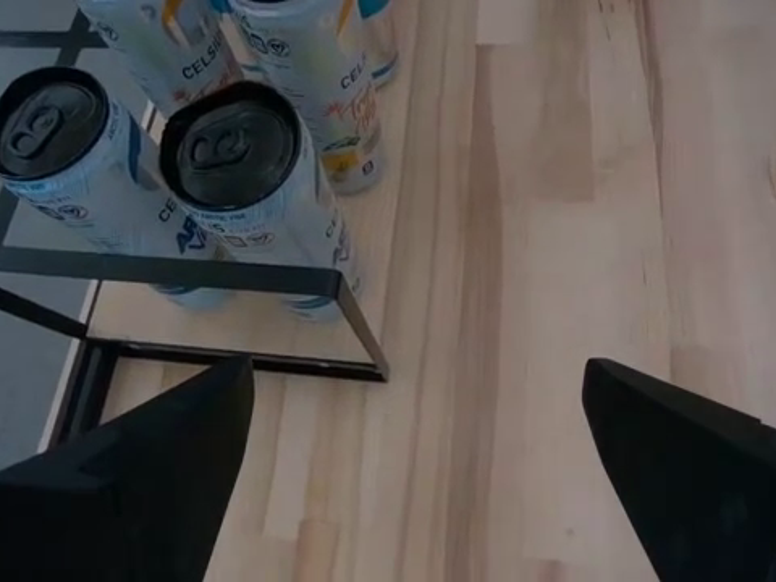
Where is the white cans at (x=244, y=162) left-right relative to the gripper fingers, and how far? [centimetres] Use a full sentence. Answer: In the left-right direction, the white cans at (x=244, y=162) are displaced from the claw by 6.1 cm left.
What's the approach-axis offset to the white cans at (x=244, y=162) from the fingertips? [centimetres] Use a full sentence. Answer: Along the gripper's pointing direction, the white cans at (x=244, y=162) lie ahead of the fingertips by 9.6 cm.
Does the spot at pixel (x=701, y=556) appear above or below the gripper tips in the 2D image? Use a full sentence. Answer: In the 2D image, the spot at pixel (x=701, y=556) is below the gripper tips.
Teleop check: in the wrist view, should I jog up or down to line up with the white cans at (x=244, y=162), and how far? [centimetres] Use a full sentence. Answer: In the gripper's frame, the white cans at (x=244, y=162) sits relative to its pointing line, up or down, at 3.7 cm up.
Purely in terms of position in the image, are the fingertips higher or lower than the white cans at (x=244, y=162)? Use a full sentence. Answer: In the image, the fingertips appear lower than the white cans at (x=244, y=162).
